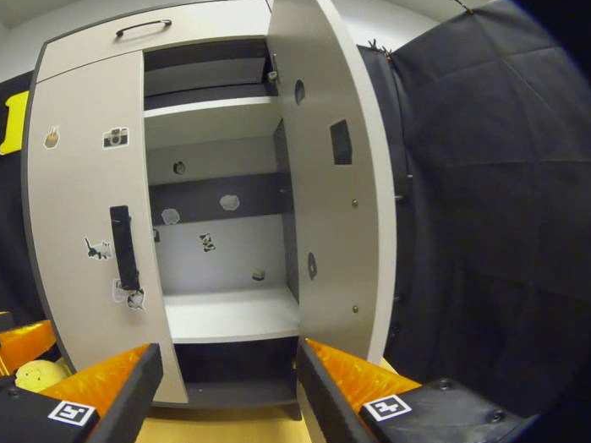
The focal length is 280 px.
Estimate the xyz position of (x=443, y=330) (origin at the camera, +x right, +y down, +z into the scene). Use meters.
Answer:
(0.571, 0.429, 0.814)

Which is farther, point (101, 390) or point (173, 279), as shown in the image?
point (173, 279)

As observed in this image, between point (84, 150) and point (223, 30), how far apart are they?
0.318m

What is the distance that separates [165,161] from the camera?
22.08 inches

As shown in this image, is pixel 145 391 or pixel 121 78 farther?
pixel 121 78

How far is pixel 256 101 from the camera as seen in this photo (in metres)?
0.410

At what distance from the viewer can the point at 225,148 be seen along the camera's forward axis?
23.63 inches

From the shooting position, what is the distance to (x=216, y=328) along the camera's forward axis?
412mm

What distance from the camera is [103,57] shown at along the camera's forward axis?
0.266 m

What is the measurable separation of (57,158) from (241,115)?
322mm

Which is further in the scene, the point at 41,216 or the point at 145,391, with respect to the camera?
the point at 41,216

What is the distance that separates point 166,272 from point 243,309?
231 millimetres

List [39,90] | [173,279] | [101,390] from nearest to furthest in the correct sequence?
[101,390]
[39,90]
[173,279]

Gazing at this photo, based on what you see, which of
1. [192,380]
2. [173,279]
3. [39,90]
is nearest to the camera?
[39,90]

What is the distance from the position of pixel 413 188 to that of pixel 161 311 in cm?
90.0

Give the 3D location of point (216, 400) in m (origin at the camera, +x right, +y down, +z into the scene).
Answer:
(-0.120, 0.382, 0.391)

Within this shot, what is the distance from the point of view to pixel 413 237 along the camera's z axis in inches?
36.43

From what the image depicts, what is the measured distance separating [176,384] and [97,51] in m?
0.658

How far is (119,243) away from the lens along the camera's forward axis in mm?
291

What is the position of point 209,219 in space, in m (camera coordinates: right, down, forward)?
(-0.198, -0.006, 0.604)

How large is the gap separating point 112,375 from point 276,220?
22.58 inches

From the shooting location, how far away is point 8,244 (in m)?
0.483

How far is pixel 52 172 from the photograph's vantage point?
264 millimetres
